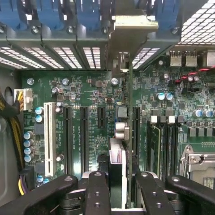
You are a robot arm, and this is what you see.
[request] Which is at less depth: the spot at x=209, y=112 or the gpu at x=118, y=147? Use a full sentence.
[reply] Weighing the spot at x=209, y=112 against the gpu at x=118, y=147 for camera distance, the nearer is the gpu at x=118, y=147.
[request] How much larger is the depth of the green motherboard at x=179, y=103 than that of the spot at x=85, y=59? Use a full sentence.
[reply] The depth of the green motherboard at x=179, y=103 exceeds that of the spot at x=85, y=59 by 6.1cm.
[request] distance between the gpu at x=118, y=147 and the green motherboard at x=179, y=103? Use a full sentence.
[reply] Taking depth into account, the gpu at x=118, y=147 and the green motherboard at x=179, y=103 are 11.5cm apart.
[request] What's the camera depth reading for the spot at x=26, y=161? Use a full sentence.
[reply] In camera coordinates, the spot at x=26, y=161 has a depth of 21.0cm.
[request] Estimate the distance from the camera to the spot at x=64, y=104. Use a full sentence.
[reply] The spot at x=64, y=104 appears at a camera distance of 21.0cm.
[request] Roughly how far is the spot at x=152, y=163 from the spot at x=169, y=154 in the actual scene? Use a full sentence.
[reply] The estimated distance from the spot at x=169, y=154 to the spot at x=152, y=163 is 2.9cm.
